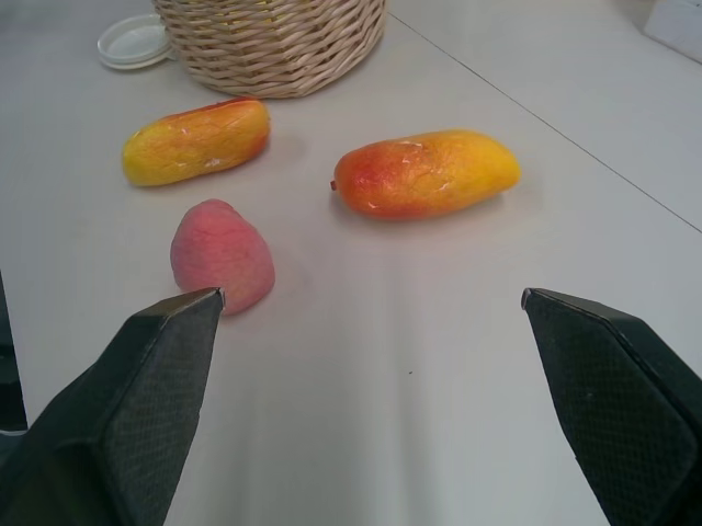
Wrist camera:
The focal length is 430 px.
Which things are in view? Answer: Two mangoes, a peach, a wicker basket, a round white lid, part of a white object at the edge, and the gripper's dark jaws on a white table.
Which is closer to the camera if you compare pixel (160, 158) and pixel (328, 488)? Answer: Pixel (328, 488).
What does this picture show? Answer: A gripper's two dark jaws reach over a white table holding two mangoes, a pink peach, a wicker basket and a white lid.
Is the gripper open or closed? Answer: It is open.
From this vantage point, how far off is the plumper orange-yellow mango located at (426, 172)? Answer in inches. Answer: Approximately 10.0 inches.
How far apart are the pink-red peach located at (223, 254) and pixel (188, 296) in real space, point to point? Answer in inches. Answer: Approximately 5.9 inches.
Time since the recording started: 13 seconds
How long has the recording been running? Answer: It has been running for 13 seconds.
